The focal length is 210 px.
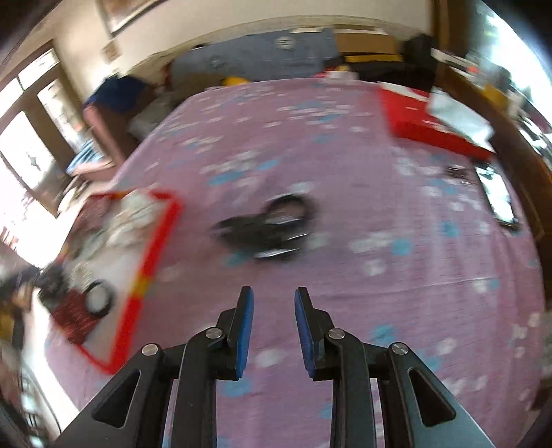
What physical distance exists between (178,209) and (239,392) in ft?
0.813

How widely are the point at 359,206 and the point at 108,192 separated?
0.431 meters

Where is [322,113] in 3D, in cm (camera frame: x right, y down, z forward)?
(10.3, -25.6, 37.4)

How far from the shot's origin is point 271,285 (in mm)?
215

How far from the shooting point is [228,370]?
0.208 feet

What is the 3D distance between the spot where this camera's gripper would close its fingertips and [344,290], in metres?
0.101

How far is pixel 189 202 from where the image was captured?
297 millimetres

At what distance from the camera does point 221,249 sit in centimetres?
24.7

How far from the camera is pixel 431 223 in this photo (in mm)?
216

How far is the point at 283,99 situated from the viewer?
1.426 feet

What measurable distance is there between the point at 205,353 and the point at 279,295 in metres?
0.147

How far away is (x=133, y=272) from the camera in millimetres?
243

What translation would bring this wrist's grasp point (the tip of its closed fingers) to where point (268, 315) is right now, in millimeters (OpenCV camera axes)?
(-5, 41, 70)

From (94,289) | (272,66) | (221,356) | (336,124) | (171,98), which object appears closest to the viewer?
(221,356)

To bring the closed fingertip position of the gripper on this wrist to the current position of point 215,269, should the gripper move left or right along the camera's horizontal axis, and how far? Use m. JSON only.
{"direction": "left", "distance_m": 0.066}

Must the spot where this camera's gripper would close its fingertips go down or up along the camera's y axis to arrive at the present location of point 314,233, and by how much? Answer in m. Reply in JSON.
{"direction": "up", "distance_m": 0.041}

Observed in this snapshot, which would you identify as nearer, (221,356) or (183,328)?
(221,356)

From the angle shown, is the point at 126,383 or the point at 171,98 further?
the point at 171,98

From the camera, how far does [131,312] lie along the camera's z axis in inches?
7.88

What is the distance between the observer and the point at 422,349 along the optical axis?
15.0 centimetres

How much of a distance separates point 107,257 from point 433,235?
46.9cm

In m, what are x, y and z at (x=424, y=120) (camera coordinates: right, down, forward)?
(0.287, -0.222, 0.278)

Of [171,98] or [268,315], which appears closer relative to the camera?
[268,315]

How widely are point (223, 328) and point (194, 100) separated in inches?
27.64

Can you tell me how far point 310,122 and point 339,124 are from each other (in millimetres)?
57

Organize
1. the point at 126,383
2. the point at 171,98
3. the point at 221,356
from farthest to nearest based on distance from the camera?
1. the point at 171,98
2. the point at 221,356
3. the point at 126,383

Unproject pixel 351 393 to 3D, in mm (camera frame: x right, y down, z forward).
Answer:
(23, 45, 46)
